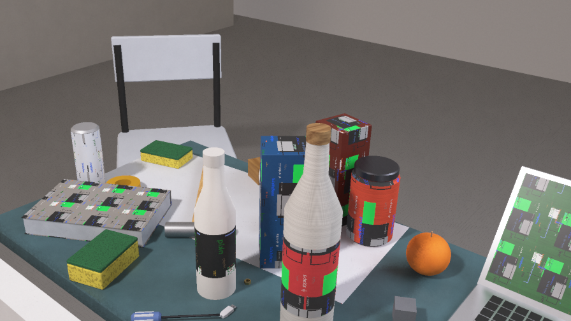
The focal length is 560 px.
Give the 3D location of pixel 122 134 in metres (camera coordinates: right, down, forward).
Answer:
(-0.666, -0.108, 2.295)

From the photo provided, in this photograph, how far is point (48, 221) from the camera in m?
0.969

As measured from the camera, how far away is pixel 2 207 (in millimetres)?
2622

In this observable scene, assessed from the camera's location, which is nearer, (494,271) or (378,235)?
(494,271)

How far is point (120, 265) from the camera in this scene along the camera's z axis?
0.887m

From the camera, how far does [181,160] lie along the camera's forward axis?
123.7 centimetres

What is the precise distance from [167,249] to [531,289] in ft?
1.911

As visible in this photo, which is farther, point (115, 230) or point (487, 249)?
point (487, 249)

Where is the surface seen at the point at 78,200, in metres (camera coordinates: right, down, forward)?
(-0.379, 0.074, 1.029)

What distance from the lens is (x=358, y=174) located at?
0.946 metres

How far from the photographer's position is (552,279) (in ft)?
2.732

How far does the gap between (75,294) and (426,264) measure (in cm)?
54.9

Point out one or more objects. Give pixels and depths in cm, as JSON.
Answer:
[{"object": "screwdriver", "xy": [159, 316], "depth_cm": 78.9}, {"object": "bottle", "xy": [215, 230], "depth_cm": 79.4}, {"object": "sponge", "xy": [166, 154], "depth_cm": 123.7}, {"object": "plug", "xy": [227, 311], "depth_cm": 81.6}]

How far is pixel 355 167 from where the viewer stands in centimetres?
95.1

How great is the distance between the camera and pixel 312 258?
28.23 inches

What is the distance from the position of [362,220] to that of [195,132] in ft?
4.842

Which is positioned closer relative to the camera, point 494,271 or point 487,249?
point 494,271

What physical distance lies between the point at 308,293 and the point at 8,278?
1.476 ft
